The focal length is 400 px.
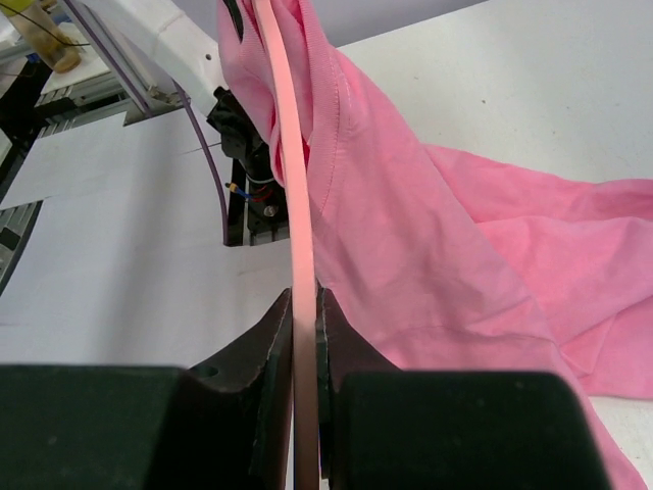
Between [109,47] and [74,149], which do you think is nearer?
[109,47]

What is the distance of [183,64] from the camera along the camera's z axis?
1.405 ft

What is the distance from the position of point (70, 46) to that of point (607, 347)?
116.2 centimetres

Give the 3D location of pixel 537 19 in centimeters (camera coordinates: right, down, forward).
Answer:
(32.4, -35.6, 60.9)

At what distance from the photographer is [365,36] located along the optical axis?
0.740 metres

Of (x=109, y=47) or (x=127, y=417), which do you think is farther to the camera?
(x=109, y=47)

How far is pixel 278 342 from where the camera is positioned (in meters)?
0.095

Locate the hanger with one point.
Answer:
(296, 204)

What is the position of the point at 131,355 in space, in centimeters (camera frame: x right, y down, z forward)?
(-23.3, 12.5, 47.2)

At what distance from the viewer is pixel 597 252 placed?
14.03 inches

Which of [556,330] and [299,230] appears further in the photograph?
[556,330]

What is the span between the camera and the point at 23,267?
0.629 metres

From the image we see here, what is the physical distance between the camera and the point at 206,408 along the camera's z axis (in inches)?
1.80

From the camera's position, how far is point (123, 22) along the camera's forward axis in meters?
0.419

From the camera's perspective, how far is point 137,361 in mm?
464

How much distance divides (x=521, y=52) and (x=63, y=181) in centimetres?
80.7

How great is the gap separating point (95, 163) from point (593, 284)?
31.30 inches

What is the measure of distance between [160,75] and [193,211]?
13.39 inches
